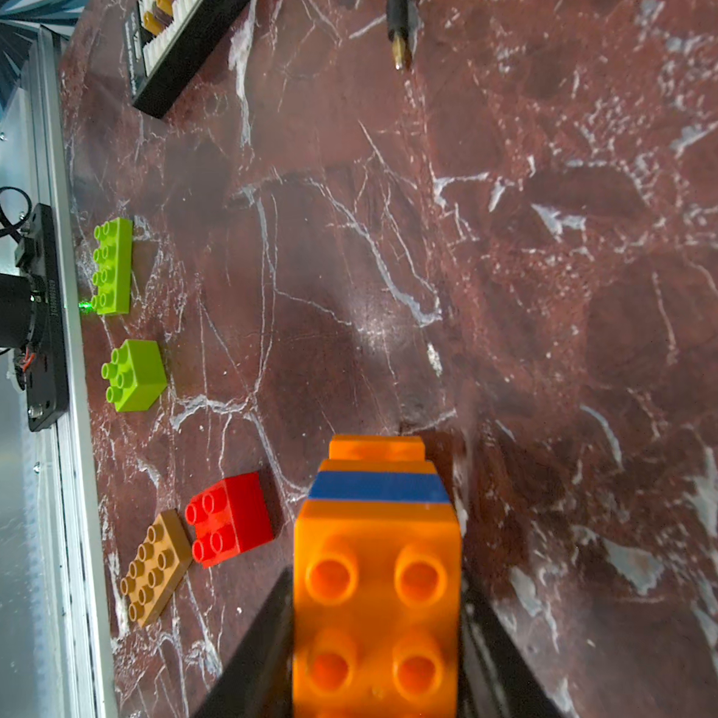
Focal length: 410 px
<question>how wide would u say the red brick at (229, 517) is
Roughly is fine. Answer in a sentence.</question>
<answer>Side to side, the width of the red brick at (229, 517) is about 38 mm.</answer>
<question>From the camera's point of view, is the red brick at (229, 517) or the tan brick at (154, 567) farther away? Answer in a sentence.</question>
<answer>Of the tan brick at (154, 567) and the red brick at (229, 517), the one farther from the camera is the tan brick.</answer>
